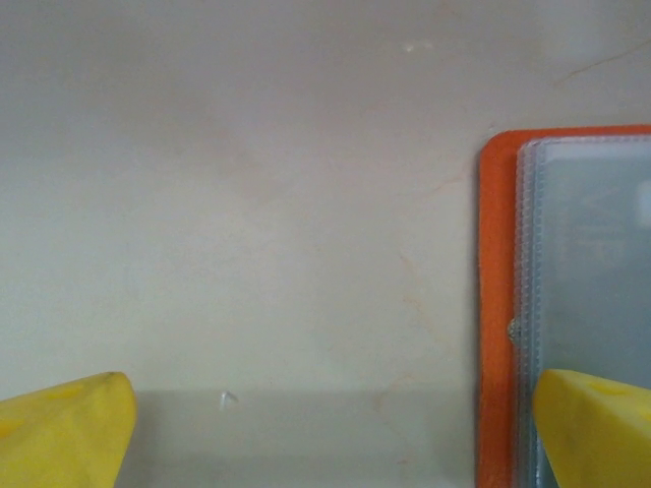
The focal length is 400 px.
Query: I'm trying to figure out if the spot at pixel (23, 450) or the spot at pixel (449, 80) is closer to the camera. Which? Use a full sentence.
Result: Of the spot at pixel (23, 450) and the spot at pixel (449, 80), nearest the camera position is the spot at pixel (23, 450).
